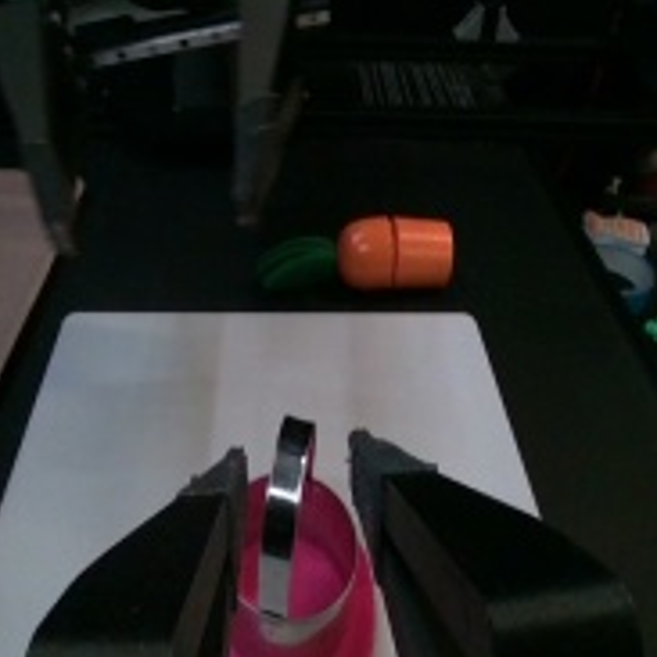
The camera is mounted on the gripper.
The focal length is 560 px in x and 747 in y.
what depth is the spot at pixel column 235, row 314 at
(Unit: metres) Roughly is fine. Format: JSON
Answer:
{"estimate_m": 0.39}
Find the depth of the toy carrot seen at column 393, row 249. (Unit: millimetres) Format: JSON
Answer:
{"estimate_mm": 387}
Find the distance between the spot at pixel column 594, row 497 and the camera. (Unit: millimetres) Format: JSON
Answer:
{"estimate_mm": 310}
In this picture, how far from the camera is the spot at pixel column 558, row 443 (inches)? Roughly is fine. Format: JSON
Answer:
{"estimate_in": 13}
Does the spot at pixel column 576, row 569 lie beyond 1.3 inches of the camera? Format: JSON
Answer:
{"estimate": true}
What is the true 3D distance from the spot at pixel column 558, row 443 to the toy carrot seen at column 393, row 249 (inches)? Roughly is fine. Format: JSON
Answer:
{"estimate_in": 5}
